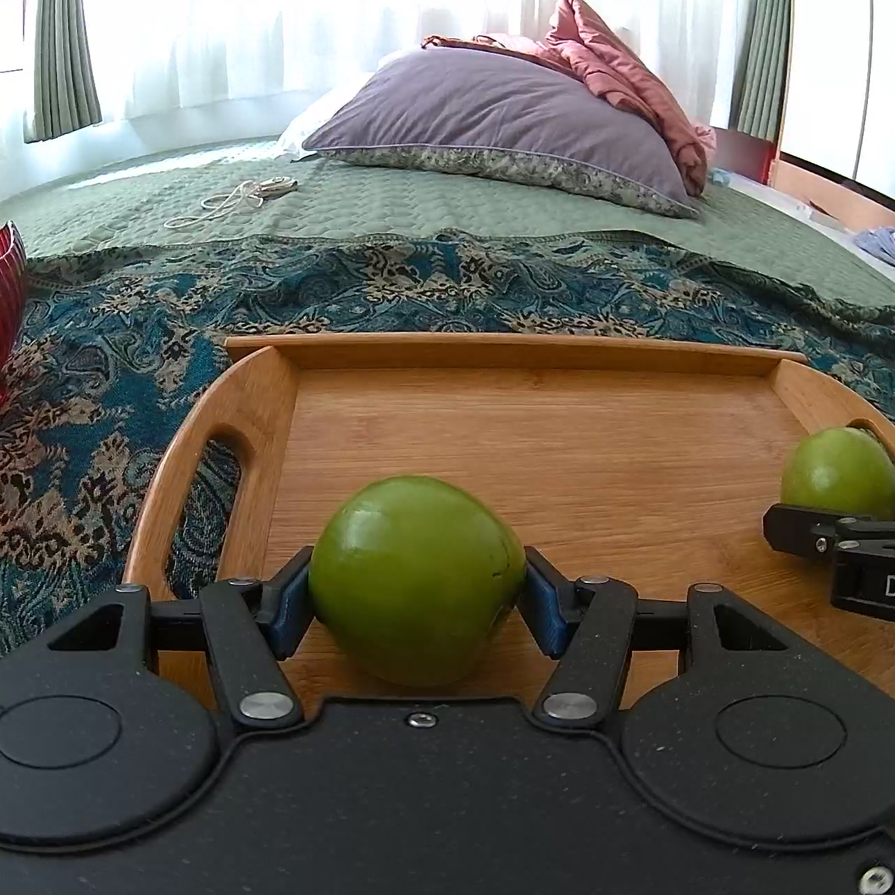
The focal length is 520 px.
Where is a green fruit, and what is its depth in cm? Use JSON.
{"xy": [418, 580], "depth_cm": 10.8}
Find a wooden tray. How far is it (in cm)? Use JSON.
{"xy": [563, 438], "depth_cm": 23.2}
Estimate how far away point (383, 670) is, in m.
0.115
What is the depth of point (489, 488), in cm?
20.6
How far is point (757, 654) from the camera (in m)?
0.062
